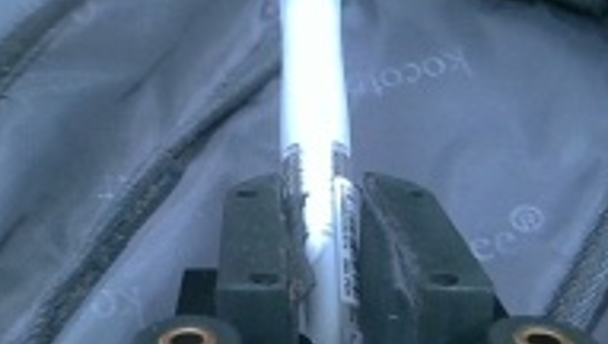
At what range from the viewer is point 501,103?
6.21 inches

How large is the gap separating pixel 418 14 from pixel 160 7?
0.208 ft

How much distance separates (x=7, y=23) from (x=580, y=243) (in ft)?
0.398

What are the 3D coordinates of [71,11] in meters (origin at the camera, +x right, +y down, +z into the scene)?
(-0.049, -0.034, 0.142)

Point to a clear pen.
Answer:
(307, 52)

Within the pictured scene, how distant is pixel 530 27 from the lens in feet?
0.545

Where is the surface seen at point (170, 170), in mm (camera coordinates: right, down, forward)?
(-30, 0, 154)

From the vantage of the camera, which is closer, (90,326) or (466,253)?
(466,253)

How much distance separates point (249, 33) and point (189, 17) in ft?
0.056

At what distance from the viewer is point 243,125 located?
159mm

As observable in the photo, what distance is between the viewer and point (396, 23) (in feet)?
0.571

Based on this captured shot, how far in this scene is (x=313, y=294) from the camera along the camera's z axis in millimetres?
101

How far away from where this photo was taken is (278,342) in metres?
0.080

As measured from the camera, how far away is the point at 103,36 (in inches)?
5.82

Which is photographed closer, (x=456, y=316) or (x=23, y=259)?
(x=456, y=316)

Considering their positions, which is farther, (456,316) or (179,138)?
(179,138)

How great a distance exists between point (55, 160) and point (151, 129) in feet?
0.078

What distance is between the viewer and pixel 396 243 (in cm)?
8.7
